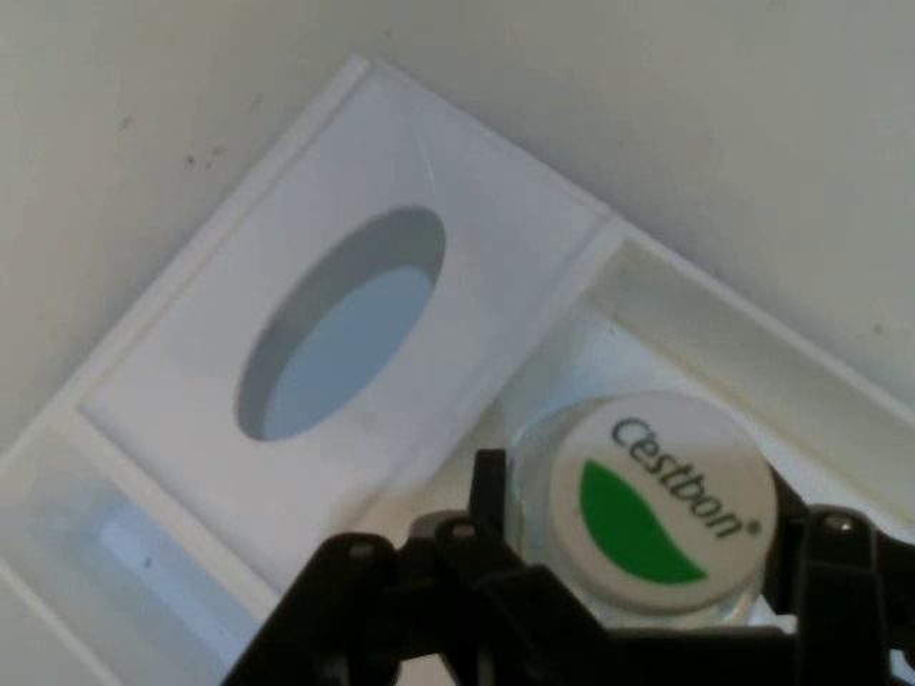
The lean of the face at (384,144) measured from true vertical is 88°.
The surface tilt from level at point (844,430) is 89°.
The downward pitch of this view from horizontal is 71°.
